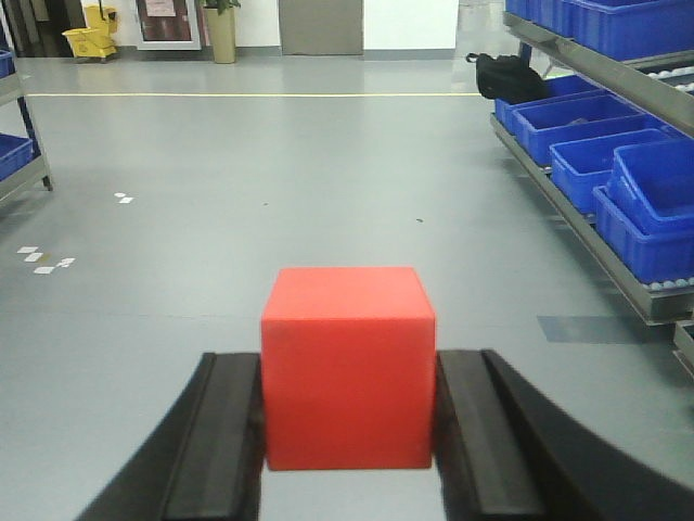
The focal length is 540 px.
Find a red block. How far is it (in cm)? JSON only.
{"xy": [348, 355], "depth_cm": 10.7}
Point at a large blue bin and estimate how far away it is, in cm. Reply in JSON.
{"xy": [562, 116], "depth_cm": 253.3}
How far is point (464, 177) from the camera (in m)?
2.754
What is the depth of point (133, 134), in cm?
342.9
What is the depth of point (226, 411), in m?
0.099
